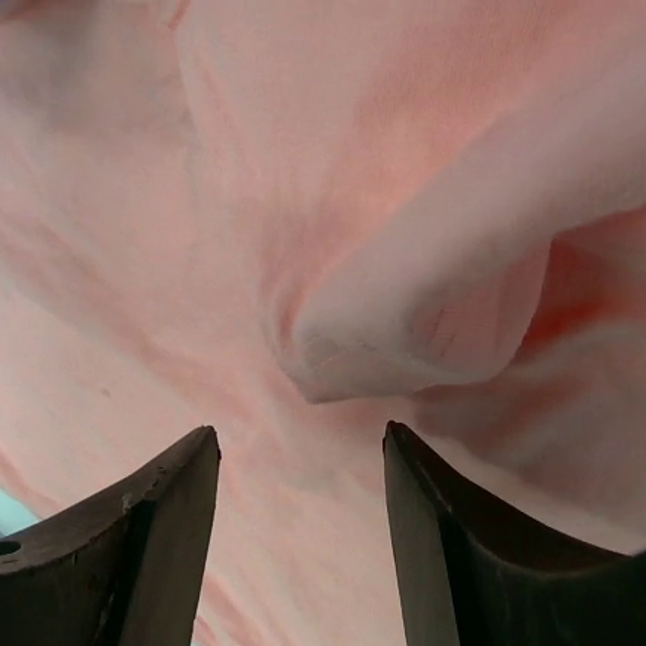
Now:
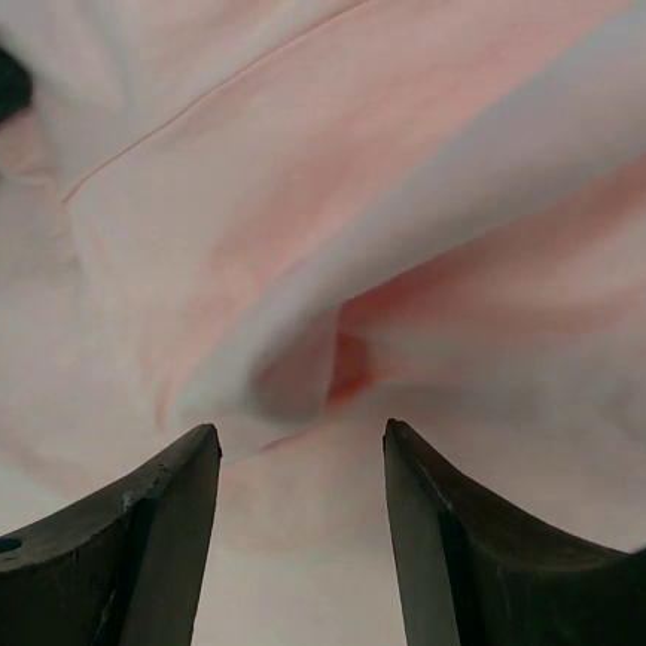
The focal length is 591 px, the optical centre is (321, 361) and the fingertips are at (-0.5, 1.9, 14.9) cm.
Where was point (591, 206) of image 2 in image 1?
out of view
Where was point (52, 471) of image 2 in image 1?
[170, 365]
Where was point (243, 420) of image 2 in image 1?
[390, 356]
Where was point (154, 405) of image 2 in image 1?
[279, 313]
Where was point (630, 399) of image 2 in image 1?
out of view
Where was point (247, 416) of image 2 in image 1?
[397, 353]
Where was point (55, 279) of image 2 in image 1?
[168, 137]
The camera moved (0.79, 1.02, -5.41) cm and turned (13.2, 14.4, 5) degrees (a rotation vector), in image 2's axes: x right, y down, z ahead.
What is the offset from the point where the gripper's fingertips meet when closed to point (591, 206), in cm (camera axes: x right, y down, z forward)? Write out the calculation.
Match in image 1: out of view, so can't triangulate
Depth by eye ~ 14.2 cm
Right of the camera = (x - centre x) * depth / focal length = (591 - 321) * 14.2 / 591 = 6.5 cm
Down from the camera = (y - centre y) * depth / focal length = (206 - 361) * 14.2 / 591 = -3.7 cm
Offset = (right, down, depth) - fingertips = (6.5, -3.7, 14.2) - (-0.5, 1.9, 14.9) = (7.0, -5.6, -0.7) cm
Would closing now pinch that exact spot? no
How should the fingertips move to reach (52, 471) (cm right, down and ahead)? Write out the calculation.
Match in image 1: (170, 365)
Lens distortion: small
Corrected for the turn = (170, 365) rotated by (-13.2, -14.4, -5) degrees = (-4, 535)
Disparity in y = 535 - 471 = 64 px
Pixels from centre = 535 - 361 = 174 px
Depth = (focal length * move down - pixels from centre * move ahead) / disparity = (591 * 1.02 - 174 * (-5.41)) / 64 = (602.82 - (-941.34)) / 64 = 1544.16 / 64 = 24.1 cm
Right of the camera = (x - centre x) * depth / focal length = (52 - 321) * 24.1 / 591 = -11.0 cm
Down from the camera = (y - centre y) * depth / focal length = (471 - 361) * 24.1 / 591 = 4.5 cm
Offset = (right, down, depth) - fingertips = (-11.0, 4.5, 24.1) - (-0.5, 1.9, 14.9) = (-10.5, 2.6, 9.2) cm
Would closing now pinch that exact spot? no
